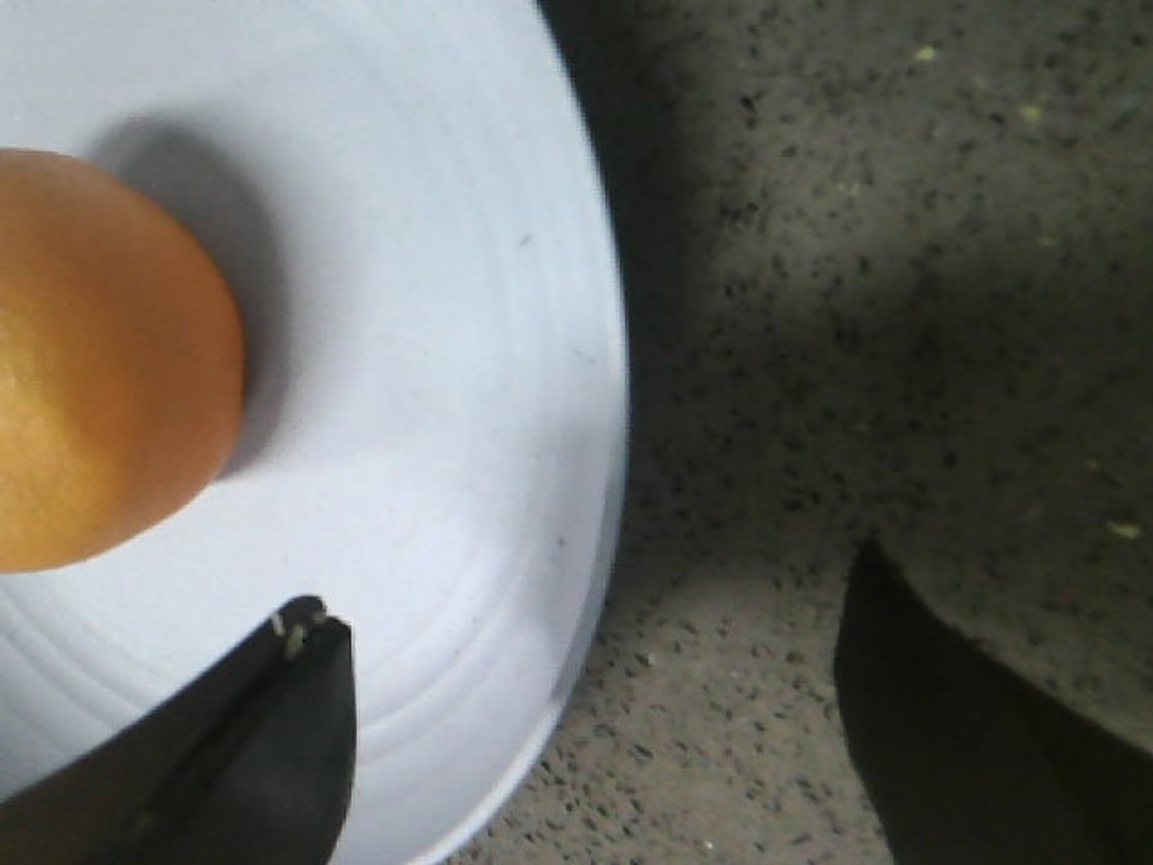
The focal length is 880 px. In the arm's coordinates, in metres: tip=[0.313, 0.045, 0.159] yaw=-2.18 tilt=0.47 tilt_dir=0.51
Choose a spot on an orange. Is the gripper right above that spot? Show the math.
Orange: at (121, 350)
Where the gripper would land: (698, 551)
Gap right in the picture ≈ -0.079 m
Gap up in the picture ≈ 0.040 m
Picture right, in the arm's axes = (cos(yaw), sin(yaw)) = (cos(-2.18), sin(-2.18)) = (-0.572, -0.820)
Picture up, in the arm's axes = (-sin(yaw), cos(yaw)) = (0.820, -0.572)
Move = gap right × picture right + gap up × picture up = -0.079 × (-0.572, -0.820) + 0.040 × (0.820, -0.572) = (0.078, 0.042) m
Target = tip + move = (0.313, 0.045) + (0.078, 0.042) = (0.391, 0.087) m
Distance to move = √(0.078² + 0.042²) = 0.089 m
Lined up (within 0.02 m)? 0.089 ≥ 0.02, so no
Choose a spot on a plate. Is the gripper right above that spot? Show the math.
Plate: at (379, 163)
Where the gripper would land: (698, 551)
Gap right in the picture ≈ -0.058 m
Gap up in the picture ≈ 0.071 m
Picture right, in the arm's axes = (cos(yaw), sin(yaw)) = (cos(-2.18), sin(-2.18)) = (-0.572, -0.820)
Picture up, in the arm's axes = (-sin(yaw), cos(yaw)) = (0.820, -0.572)
Move = gap right × picture right + gap up × picture up = -0.058 × (-0.572, -0.820) + 0.071 × (0.820, -0.572) = (0.091, 0.007) m
Target = tip + move = (0.313, 0.045) + (0.091, 0.007) = (0.404, 0.052) m
Distance to move = √(0.091² + 0.007²) = 0.091 m
Lined up (within 0.02 m)? 0.091 ≥ 0.02, so no
